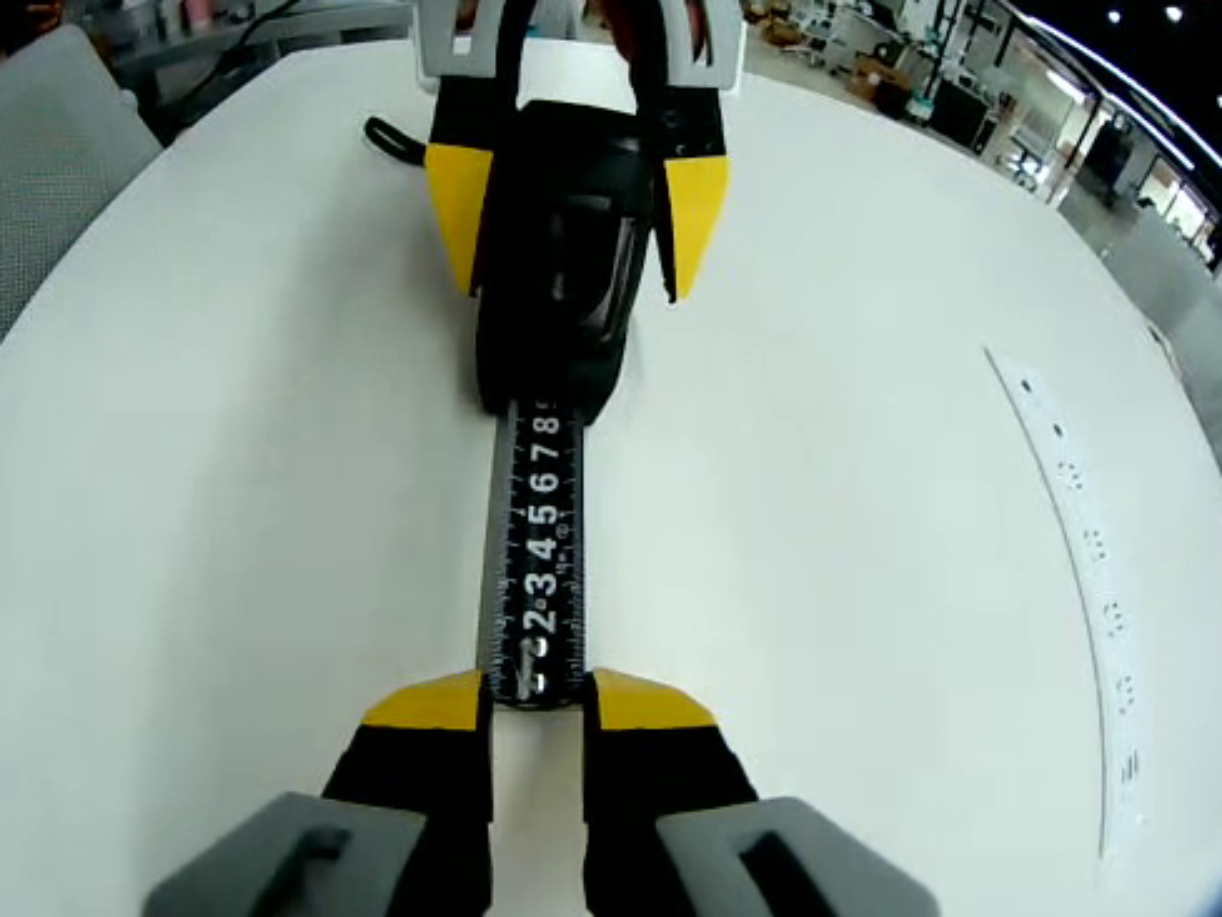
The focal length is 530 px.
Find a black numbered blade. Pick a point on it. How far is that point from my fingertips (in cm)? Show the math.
Where the fingertips would meet: at (561, 668), depth ≈ 12.5 cm
Black numbered blade: at (539, 595), depth ≈ 12.7 cm
Ahead = object depth − fingertip depth = 12.7 − 12.5 = 0.2 cm
Right of the fingertips ≈ -0.5 cm
Down from the fingertips ≈ -2.0 cm
Straight-line distance = √(ahead² + right² + down²) = √(0.2² + (-0.5)² + (-2.0)²) = 2.1 cm
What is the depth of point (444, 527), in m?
0.150
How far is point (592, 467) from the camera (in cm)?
16.6
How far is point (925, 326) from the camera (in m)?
0.233
